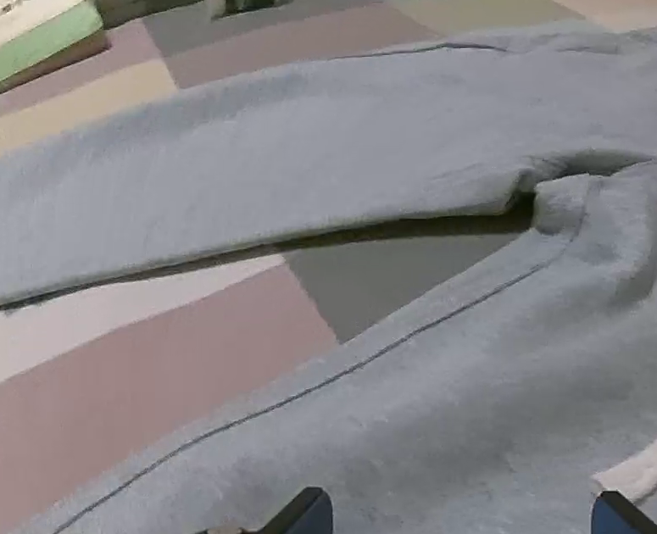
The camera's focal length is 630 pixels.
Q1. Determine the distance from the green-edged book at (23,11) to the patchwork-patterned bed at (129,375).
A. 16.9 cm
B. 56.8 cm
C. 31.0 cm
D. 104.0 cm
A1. B

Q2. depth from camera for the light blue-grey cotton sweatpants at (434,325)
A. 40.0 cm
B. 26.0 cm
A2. B

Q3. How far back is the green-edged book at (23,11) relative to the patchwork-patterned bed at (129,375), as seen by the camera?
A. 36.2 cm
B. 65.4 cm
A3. A

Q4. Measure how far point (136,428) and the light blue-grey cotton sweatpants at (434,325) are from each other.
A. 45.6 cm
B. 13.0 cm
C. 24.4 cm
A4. B

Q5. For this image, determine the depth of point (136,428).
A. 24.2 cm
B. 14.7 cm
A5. A

